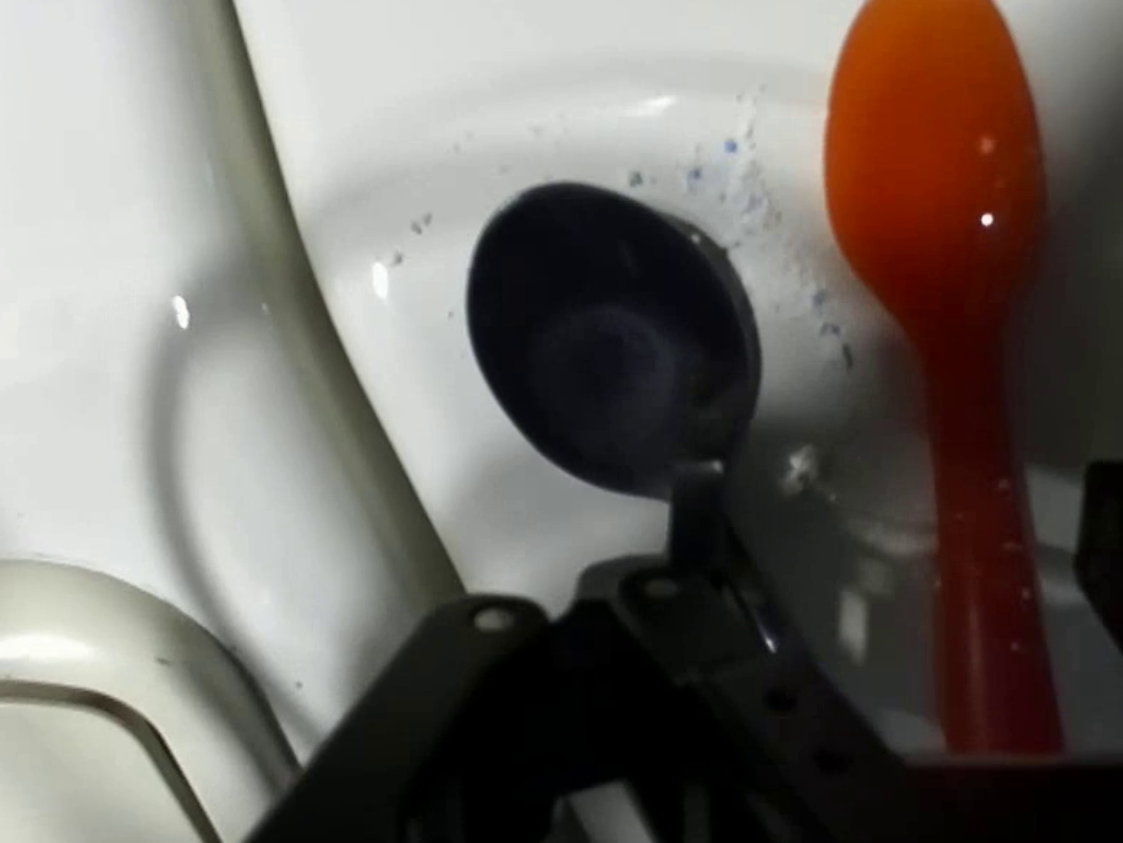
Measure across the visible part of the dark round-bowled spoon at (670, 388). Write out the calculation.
Physical size ~ 3.6 cm
Opposite edges: (592, 483), (745, 299)
Apparent size = sqrt((745 - 592)**2 + (483 - 299)**2) = 239 px
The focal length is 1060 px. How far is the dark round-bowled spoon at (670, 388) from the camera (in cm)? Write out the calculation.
Distance from the camera = focal length * physical size / apparent size = 1060 * 3.6 / 239 = 16.0 cm
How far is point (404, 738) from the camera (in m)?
0.096
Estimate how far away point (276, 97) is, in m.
0.168
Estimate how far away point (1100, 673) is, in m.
0.187
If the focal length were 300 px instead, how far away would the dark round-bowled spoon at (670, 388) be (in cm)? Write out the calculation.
Distance from the camera = focal length * physical size / apparent size = 300 * 3.6 / 239 = 4.5 cm
